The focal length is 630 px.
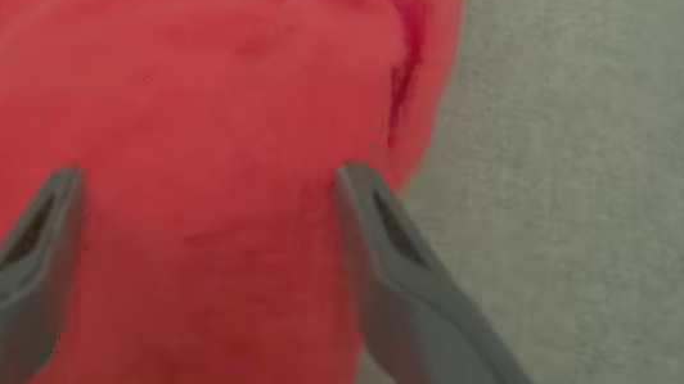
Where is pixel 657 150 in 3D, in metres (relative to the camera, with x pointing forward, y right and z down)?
(0.184, 0.083, -0.011)

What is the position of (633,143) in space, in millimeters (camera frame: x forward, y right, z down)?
(185, 77, -14)

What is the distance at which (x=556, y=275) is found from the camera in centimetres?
15.5

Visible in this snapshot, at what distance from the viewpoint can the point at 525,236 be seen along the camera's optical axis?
0.527ft

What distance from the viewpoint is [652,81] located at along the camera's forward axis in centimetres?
20.3

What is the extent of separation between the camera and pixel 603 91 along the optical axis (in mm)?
197

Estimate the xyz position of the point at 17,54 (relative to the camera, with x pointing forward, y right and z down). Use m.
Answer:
(0.149, -0.085, -0.037)

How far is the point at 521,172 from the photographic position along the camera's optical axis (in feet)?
0.569

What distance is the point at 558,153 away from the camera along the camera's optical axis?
17.9 cm

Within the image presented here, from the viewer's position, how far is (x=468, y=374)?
0.246ft

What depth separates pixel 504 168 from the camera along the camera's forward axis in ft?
0.568

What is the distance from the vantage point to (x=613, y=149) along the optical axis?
183mm
